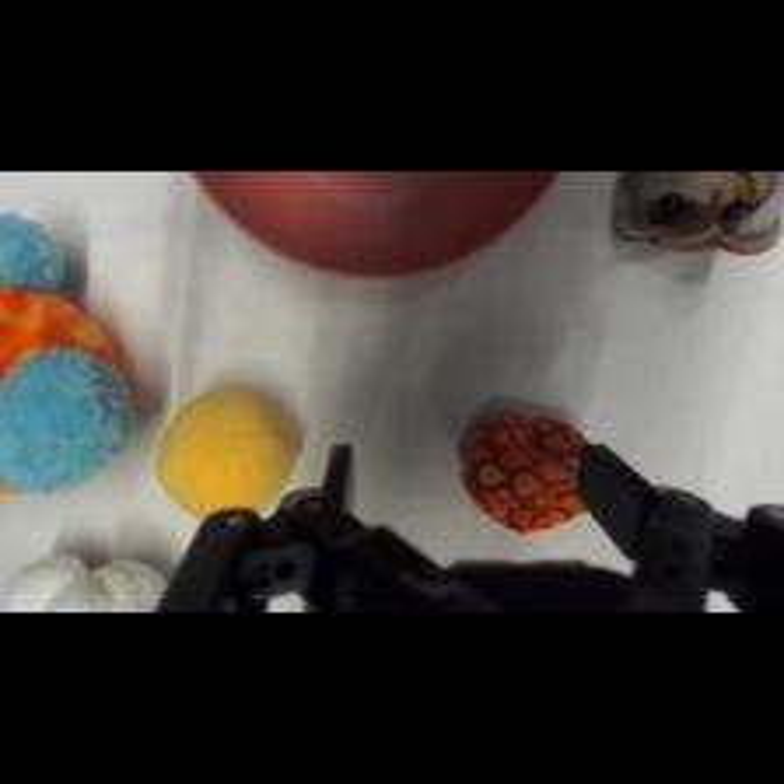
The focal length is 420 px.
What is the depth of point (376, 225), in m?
0.221
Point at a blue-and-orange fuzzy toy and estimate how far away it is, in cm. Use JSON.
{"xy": [61, 393], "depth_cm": 17.8}
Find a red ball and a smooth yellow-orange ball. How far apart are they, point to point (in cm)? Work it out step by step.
Red ball: at (523, 470), depth ≈ 20.6 cm
Smooth yellow-orange ball: at (229, 449), depth ≈ 19.3 cm
Gap in the image plane ≈ 13.9 cm
Depth gap = 20.6 − 19.3 = 1.3 cm
Distance = √(gap in the image plane² + depth gap²) = √(13.9² + 1.3²) = 14.0 cm
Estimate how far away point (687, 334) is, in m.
0.244
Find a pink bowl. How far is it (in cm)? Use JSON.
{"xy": [372, 215], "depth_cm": 22.6}
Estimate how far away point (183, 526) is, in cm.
26.0
